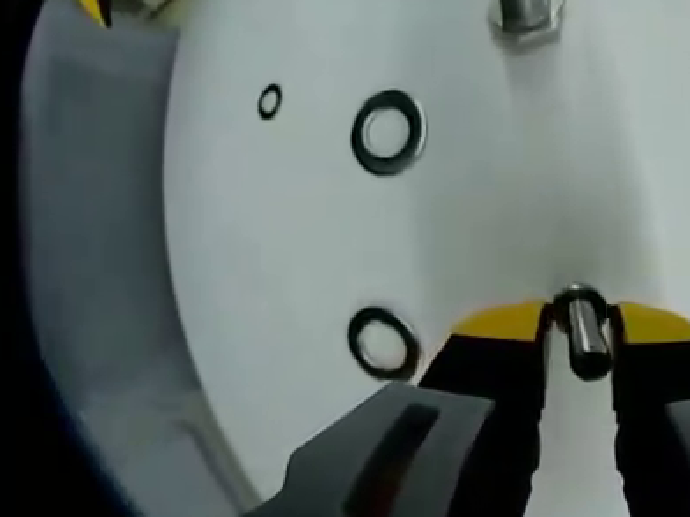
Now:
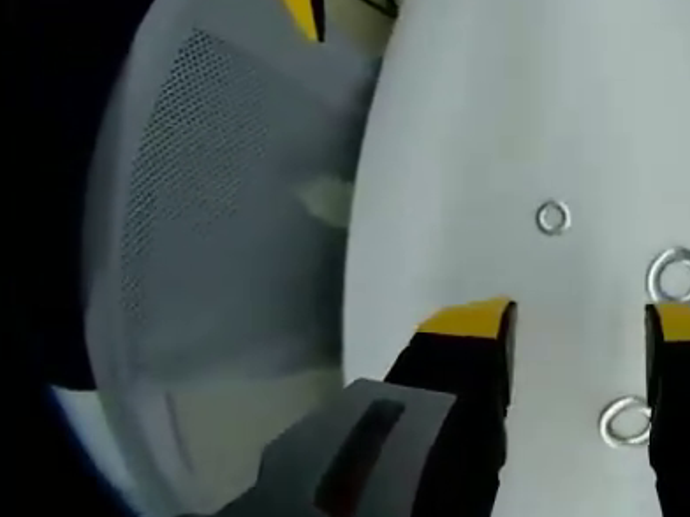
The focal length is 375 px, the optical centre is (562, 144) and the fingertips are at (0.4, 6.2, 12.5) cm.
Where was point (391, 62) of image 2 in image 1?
[187, 31]
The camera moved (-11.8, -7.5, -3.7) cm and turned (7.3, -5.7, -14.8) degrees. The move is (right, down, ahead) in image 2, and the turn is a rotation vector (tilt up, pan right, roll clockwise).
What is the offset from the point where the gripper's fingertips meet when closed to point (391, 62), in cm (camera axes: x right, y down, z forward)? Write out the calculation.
In image 1: (187, 31)
Lens distortion: too large to triangulate
Depth by eye ≈ 23.7 cm
Right of the camera ≈ -11.9 cm
Down from the camera ≈ -5.7 cm
From the fingertips = (right, down, depth) − fingertips = (-11.9, -5.7, 23.7) − (0.4, 6.2, 12.5) = (-12.3, -11.9, 11.2) cm
Between the fingers? no
